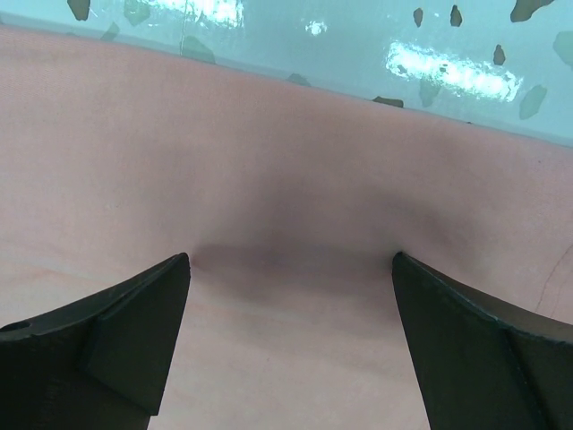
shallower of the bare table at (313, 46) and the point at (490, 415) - the point at (490, 415)
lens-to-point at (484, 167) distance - 13.1 cm
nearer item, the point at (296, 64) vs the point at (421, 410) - the point at (296, 64)
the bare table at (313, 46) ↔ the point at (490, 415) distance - 11.8 cm
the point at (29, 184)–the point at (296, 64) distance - 13.0 cm
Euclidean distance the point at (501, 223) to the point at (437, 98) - 5.7 cm
